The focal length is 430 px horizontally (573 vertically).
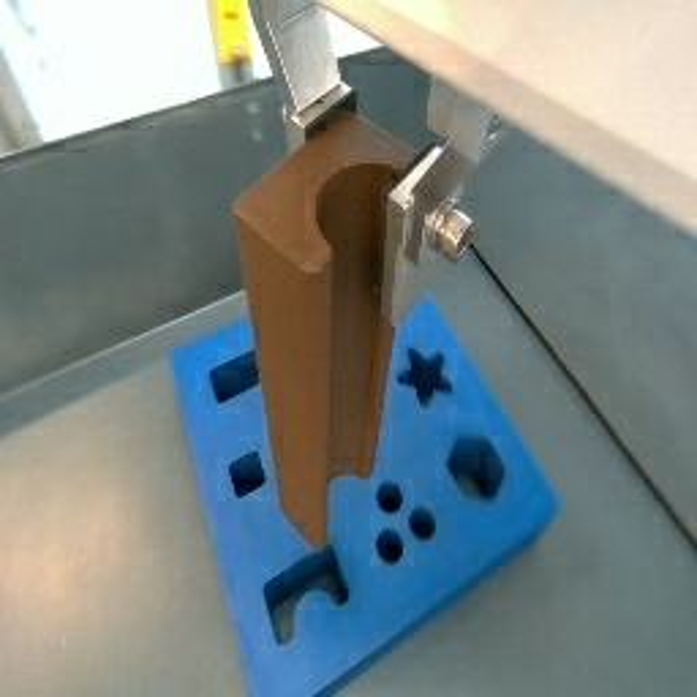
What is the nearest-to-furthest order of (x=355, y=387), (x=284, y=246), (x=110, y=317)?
(x=284, y=246), (x=355, y=387), (x=110, y=317)

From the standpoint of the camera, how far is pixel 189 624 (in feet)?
1.005

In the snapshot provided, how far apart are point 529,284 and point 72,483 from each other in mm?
453

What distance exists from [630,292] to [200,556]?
401 mm

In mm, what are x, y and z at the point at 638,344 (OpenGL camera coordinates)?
(259, 3, -366)

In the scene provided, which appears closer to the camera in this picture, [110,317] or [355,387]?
[355,387]

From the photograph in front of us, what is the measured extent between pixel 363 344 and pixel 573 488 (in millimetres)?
286

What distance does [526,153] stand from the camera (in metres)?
0.446

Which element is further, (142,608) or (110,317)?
(110,317)

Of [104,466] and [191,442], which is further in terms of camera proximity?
[104,466]

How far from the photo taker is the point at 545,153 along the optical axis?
0.433m

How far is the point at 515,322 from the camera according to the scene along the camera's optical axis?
1.458 ft

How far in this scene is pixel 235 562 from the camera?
28.0 centimetres

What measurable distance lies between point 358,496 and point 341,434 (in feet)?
0.411

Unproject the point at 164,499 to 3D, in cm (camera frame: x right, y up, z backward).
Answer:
(-14.6, -9.4, -35.0)

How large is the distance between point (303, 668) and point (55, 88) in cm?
44.1

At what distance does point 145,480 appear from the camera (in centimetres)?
35.8

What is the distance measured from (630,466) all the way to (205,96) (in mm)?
446

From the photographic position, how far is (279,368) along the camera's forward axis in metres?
0.137

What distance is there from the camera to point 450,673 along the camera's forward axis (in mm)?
294

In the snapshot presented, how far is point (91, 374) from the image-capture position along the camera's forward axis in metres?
0.409

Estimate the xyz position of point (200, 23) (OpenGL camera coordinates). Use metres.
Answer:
(-0.146, 0.254, -0.439)

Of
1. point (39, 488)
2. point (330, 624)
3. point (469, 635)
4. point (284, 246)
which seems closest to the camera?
point (284, 246)
